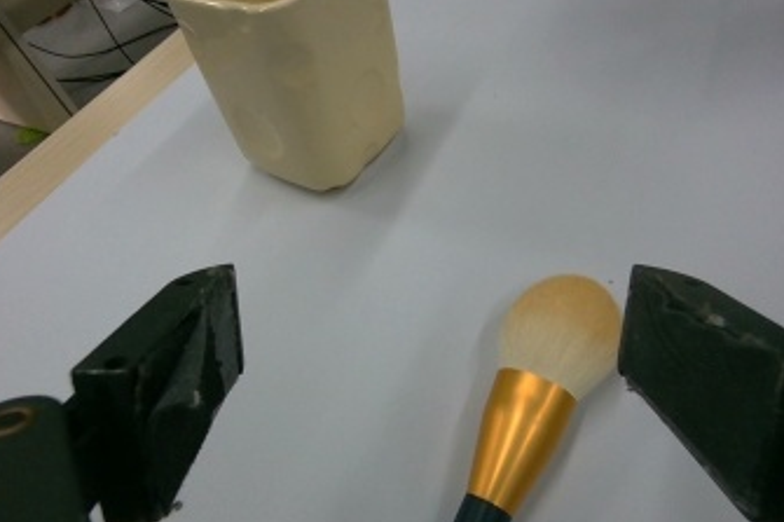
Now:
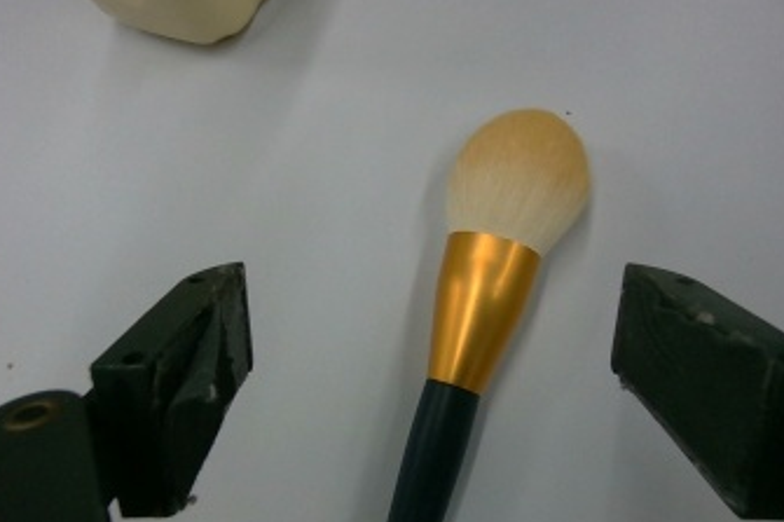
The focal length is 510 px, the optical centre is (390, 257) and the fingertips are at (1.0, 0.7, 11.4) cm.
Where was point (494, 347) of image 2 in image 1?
[529, 474]
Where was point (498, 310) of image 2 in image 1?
[535, 441]
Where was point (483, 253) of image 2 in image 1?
[526, 389]
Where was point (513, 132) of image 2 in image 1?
[560, 291]
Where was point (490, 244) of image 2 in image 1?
[532, 382]
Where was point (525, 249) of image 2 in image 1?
[563, 391]
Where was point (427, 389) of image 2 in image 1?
[464, 503]
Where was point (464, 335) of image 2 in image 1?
[503, 458]
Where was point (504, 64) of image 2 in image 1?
[559, 235]
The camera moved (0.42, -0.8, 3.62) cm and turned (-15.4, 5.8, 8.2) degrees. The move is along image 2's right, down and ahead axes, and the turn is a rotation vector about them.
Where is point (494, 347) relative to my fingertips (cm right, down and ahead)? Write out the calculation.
In image 1: (529, 474)
Lens distortion: small
Corrected for the turn = (529, 474) rotated by (15.4, -5.8, -8.2) degrees = (485, 307)
Shift in y = 307 − 347 = -40 px
Pixels from centre = 307 − 257 = 50 px
Depth = (focal length × move down − pixels from centre × move ahead) ÷ shift = (510 × (-0.8) − 50 × 3.62) ÷ (-40) = (-408 − 181) ÷ (-40) = -589 ÷ (-40) = 14.7 cm
Right of the camera = (x − centre x) × depth ÷ focal length = (494 − 390) × 14.7 ÷ 510 = 3.0 cm
Down from the camera = (y − centre y) × depth ÷ focal length = (347 − 257) × 14.7 ÷ 510 = 2.6 cm
Offset = (right, down, depth) − fingertips = (3.0, 2.6, 14.7) − (1.0, 0.7, 11.4) = (2.0, 1.9, 3.3) cm
Between the fingers? no
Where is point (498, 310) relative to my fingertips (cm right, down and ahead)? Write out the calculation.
In image 1: (535, 441)
Lens distortion: small
Corrected for the turn = (535, 441) rotated by (15.4, -5.8, -8.2) degrees = (488, 277)
Shift in y = 277 − 310 = -33 px
Pixels from centre = 277 − 257 = 20 px
Depth = (focal length × move down − pixels from centre × move ahead) ÷ shift = (510 × (-0.8) − 20 × 3.62) ÷ (-33) = (-408 − 72.4) ÷ (-33) = -480.4 ÷ (-33) = 14.6 cm
Right of the camera = (x − centre x) × depth ÷ focal length = (498 − 390) × 14.6 ÷ 510 = 3.1 cm
Down from the camera = (y − centre y) × depth ÷ focal length = (310 − 257) × 14.6 ÷ 510 = 1.5 cm
Offset = (right, down, depth) − fingertips = (3.1, 1.5, 14.6) − (1.0, 0.7, 11.4) = (2.1, 0.8, 3.2) cm
Between the fingers? no
